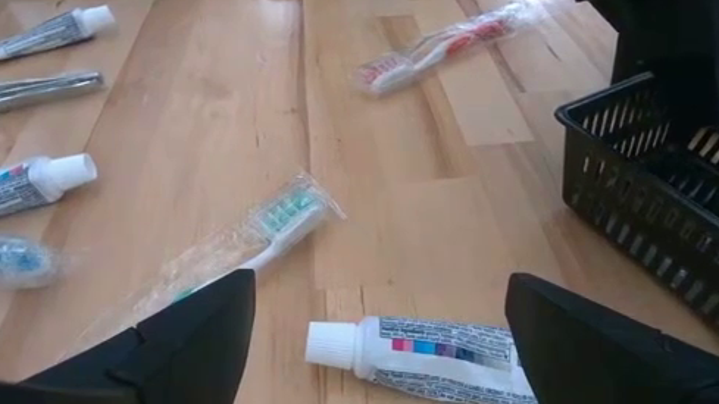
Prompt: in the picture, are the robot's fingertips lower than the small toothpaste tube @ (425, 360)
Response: no

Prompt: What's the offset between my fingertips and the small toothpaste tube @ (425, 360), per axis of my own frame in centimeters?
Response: right 1.8, down 5.7, forward 4.7

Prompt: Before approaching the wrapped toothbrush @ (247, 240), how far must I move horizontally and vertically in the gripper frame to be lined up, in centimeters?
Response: left 5.7, down 4.0

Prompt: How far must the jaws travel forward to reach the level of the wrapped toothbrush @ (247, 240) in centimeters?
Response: 11.3

